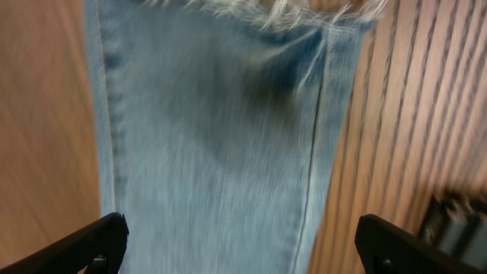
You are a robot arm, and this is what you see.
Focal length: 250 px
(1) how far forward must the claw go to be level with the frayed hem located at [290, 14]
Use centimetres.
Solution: 4.8 cm.
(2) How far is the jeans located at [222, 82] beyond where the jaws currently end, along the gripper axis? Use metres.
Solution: 0.055 m.
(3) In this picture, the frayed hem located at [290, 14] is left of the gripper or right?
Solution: Right.
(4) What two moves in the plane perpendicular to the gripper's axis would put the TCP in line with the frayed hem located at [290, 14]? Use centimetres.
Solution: Right 2.1 cm, up 7.5 cm.
